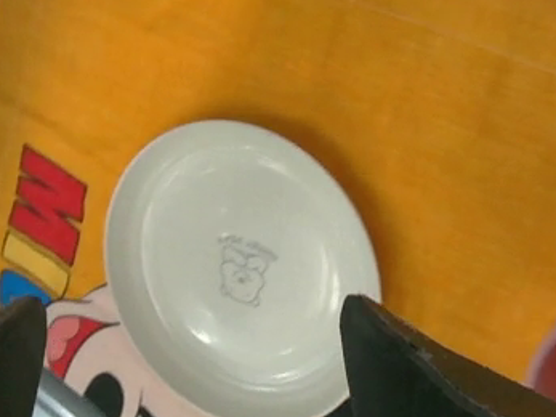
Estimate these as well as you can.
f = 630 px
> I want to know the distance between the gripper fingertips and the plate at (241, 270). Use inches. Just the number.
10.3
